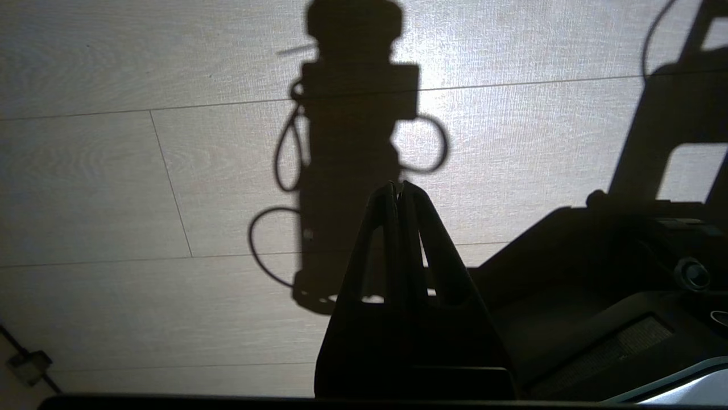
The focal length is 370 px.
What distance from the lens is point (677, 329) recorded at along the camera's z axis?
0.875ft

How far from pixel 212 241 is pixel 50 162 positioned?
0.215 m

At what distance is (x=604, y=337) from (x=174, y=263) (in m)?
0.503

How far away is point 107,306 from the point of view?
21.40 inches

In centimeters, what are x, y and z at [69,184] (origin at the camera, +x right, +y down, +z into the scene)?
(-37.5, -3.1, 46.8)

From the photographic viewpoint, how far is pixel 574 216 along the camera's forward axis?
0.464 meters

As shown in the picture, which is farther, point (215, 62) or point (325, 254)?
point (325, 254)

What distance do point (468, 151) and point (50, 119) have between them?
49.4 centimetres

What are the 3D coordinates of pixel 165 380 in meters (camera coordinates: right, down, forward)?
(-0.326, 0.279, 0.603)

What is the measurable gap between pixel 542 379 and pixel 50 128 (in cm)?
59.4

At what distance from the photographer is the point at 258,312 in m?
0.537

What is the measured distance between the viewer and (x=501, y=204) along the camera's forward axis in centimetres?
46.1

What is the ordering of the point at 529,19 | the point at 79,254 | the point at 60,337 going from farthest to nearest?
the point at 60,337 → the point at 79,254 → the point at 529,19

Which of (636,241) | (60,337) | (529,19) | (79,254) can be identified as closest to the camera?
(529,19)

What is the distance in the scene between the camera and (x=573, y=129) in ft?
1.390

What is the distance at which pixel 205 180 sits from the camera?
45.9 centimetres

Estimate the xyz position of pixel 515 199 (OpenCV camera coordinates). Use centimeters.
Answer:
(18.6, -1.2, 45.8)

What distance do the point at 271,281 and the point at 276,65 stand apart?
0.281 metres

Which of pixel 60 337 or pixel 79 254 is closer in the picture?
pixel 79 254

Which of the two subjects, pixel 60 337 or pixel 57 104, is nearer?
pixel 57 104

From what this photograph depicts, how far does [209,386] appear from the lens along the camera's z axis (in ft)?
1.980

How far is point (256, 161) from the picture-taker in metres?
0.447

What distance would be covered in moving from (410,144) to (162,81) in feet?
0.948
